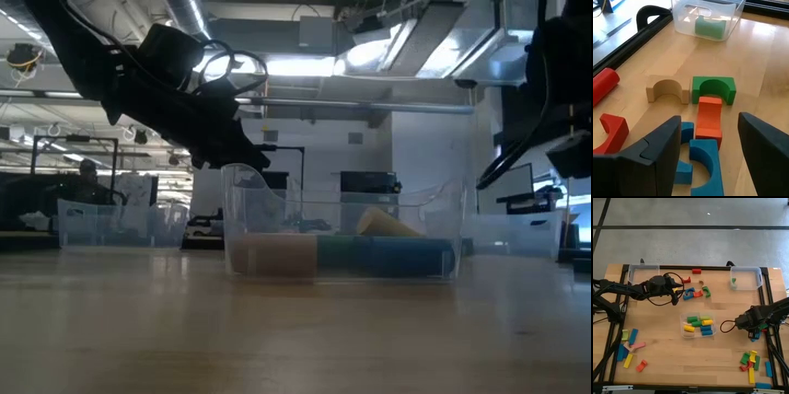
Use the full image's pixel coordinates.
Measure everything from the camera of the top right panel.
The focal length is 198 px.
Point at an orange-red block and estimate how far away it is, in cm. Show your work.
Location: (708, 120)
Endpoints: (697, 120), (721, 122)
Span in the image = √((721 - 697)² + (122 - 120)²) = 24 px
Actual span ≈ 3.1 cm
Distance from the camera = focal length · actual span / span in the image = 198 · 3.1 / 24 = 25.6 cm
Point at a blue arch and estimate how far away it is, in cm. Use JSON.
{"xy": [705, 163], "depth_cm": 21.8}
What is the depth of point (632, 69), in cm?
34.8
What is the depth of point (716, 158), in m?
0.20
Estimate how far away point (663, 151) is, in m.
0.06
